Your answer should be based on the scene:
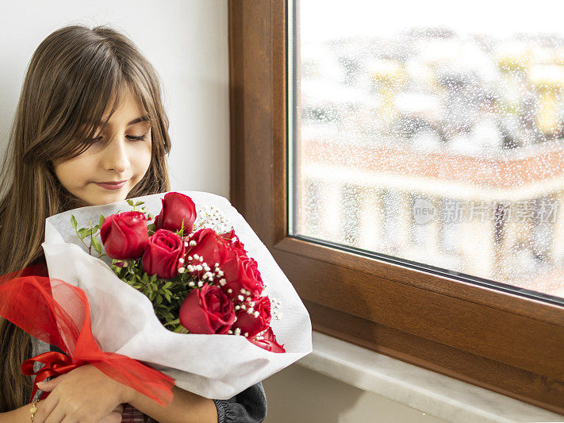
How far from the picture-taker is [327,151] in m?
1.16

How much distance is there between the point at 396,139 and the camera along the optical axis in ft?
3.44

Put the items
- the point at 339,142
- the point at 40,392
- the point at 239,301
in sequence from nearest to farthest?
the point at 239,301, the point at 40,392, the point at 339,142

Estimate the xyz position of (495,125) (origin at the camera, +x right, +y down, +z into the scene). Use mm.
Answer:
(362, -145, 918)

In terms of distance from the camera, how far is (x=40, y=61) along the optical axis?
0.87m

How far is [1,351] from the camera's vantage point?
2.82 ft

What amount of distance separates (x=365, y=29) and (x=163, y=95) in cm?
45

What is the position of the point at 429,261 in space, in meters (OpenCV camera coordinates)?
(0.28, 0.10, 1.03)

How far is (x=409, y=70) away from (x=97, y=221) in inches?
24.5

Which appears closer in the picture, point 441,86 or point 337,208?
point 441,86

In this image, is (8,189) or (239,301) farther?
(8,189)

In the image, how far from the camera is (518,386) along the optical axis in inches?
37.2

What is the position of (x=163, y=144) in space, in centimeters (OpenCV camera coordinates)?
(-22, -12, 98)

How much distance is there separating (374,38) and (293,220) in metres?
0.43

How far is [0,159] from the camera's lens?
98cm

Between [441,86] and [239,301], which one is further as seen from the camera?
[441,86]

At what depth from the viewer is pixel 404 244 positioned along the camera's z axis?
106 centimetres

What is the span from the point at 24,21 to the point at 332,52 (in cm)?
59

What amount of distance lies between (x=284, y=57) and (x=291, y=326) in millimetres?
602

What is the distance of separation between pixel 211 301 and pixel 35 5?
68 cm

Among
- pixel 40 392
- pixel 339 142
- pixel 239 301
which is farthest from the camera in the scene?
pixel 339 142

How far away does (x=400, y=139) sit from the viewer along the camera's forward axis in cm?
104

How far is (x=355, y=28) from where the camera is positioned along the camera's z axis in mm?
1075
